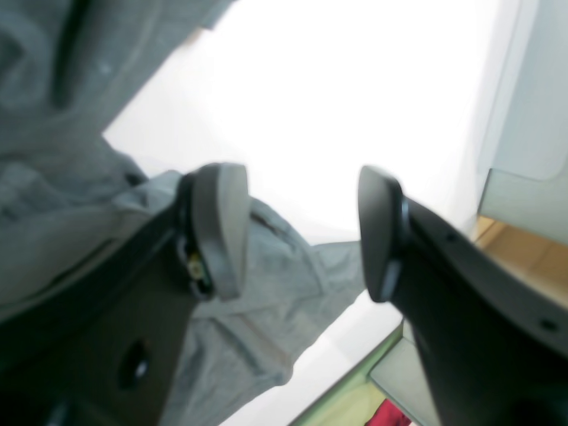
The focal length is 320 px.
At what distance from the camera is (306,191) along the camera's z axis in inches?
11.23

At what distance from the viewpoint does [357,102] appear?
0.923ft

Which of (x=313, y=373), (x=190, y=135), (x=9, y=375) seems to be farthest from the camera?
(x=313, y=373)

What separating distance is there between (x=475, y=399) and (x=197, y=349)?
0.253 meters

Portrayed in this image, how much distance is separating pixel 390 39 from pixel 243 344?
0.995ft

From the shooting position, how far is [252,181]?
0.800 ft

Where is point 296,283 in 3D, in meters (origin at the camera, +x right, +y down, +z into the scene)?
(0.013, 0.071, 0.326)

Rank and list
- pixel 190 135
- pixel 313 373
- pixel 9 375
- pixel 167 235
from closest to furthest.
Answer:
pixel 9 375
pixel 167 235
pixel 190 135
pixel 313 373

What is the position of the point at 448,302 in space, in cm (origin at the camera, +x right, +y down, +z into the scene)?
(3.5, 1.9, 6.6)

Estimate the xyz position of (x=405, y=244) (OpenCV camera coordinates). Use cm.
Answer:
(3.1, 0.8, 8.2)

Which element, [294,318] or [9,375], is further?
[294,318]

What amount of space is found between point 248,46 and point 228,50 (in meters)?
0.014

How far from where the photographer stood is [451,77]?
14.35 inches

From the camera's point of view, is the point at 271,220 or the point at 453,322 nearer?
the point at 453,322

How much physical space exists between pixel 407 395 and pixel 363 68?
50.0cm

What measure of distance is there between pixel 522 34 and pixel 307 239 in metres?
0.434

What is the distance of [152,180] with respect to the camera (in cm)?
17.7

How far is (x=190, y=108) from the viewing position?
0.636 feet

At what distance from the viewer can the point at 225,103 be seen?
20.7cm

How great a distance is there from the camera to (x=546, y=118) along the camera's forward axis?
1.536ft

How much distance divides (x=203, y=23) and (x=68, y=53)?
0.087 metres

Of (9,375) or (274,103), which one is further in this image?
(274,103)

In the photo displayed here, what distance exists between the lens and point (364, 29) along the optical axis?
0.832 feet
